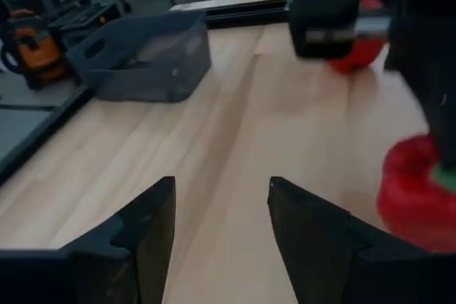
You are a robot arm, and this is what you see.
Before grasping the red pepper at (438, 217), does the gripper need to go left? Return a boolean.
False
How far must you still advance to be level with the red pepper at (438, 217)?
0.031 metres.
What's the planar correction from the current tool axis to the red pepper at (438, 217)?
0.111 metres right, 0.032 metres down.
